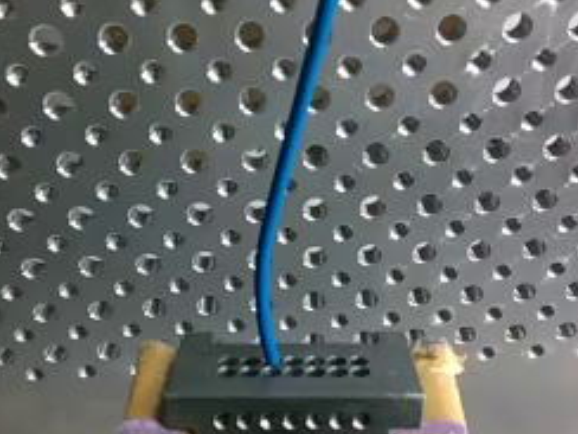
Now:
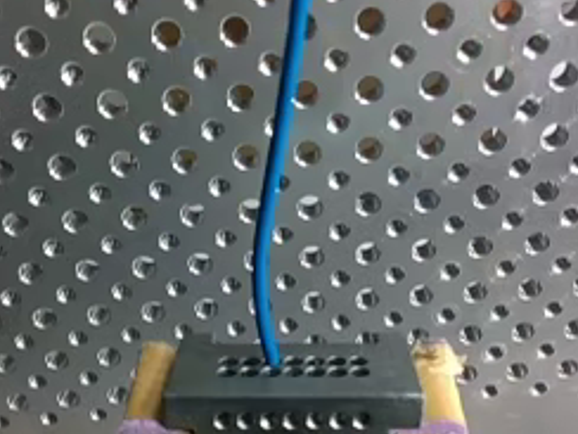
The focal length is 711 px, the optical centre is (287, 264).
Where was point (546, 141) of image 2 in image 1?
[498, 95]
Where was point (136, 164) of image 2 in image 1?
[71, 107]
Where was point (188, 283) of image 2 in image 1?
[128, 236]
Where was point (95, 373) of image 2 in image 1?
[32, 330]
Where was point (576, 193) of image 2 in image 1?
[528, 151]
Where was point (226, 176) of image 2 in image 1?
[167, 123]
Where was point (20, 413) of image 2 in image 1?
out of view
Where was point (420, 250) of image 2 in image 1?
[369, 207]
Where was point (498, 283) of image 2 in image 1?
[448, 243]
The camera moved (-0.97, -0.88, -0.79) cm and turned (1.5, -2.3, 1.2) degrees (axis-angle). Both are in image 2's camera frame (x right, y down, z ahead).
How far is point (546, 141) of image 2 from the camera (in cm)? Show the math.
Same point in image 1: (498, 95)
Lens distortion: small
With the camera's turn undone = (498, 95) rotated by (-1.5, 2.3, -1.2) degrees = (525, 108)
Disparity in y = 108 - 141 = -33 px
Pixels from centre = 108 - 264 = -156 px
Depth = (focal length · move down - pixels from centre · move ahead) / disparity = (711 · (-0.88) - (-156) · (-0.79)) / (-33) = (-625.68 - 123.24) / (-33) = -748.92 / (-33) = 22.7 cm
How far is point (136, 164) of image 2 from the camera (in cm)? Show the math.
Same point in image 1: (71, 107)
Lens distortion: small
With the camera's turn undone = (71, 107) rotated by (-1.5, 2.3, -1.2) degrees = (100, 132)
Disparity in x = 100 - 136 = -36 px
Pixels from centre = 100 - 287 = -187 px
Depth = (focal length · move right - pixels from centre · move ahead) / disparity = (711 · (-0.97) - (-187) · (-0.79)) / (-36) = (-689.67 - 147.73) / (-36) = -837.4 / (-36) = 23.3 cm
